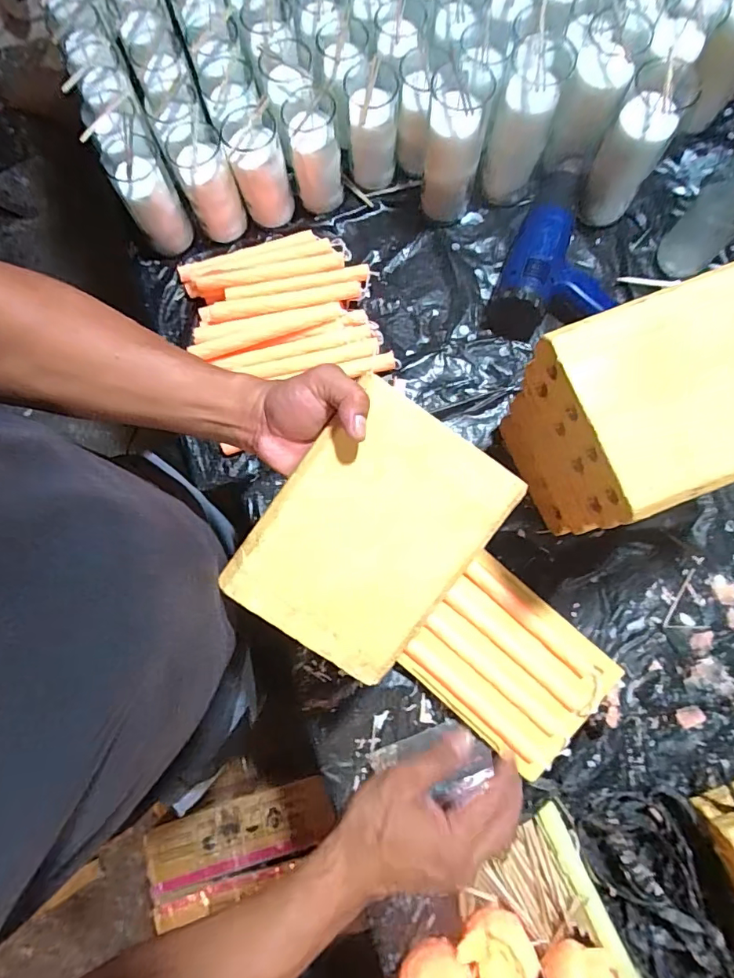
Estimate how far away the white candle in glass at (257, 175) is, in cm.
64.0
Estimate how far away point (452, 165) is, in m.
0.586
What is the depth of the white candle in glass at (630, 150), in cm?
60.2
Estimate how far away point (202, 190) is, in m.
0.600
